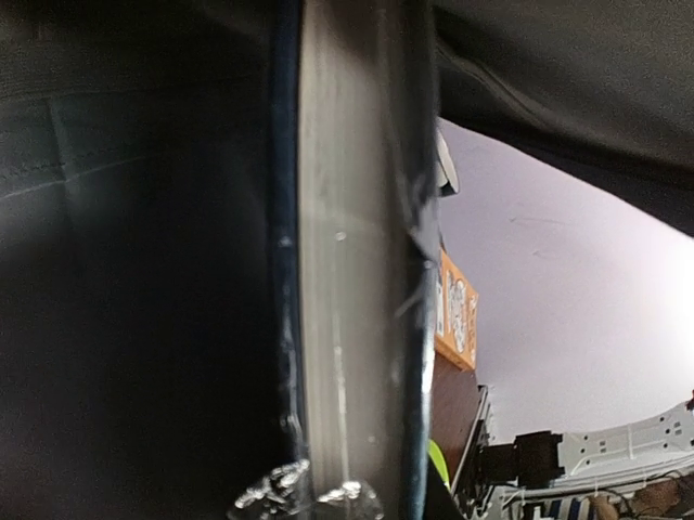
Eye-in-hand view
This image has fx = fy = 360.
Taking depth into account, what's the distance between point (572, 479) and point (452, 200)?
66.4 cm.

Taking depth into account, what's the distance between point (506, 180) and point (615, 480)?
68.6 cm.

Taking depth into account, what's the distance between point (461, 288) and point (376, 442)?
51.7 cm.

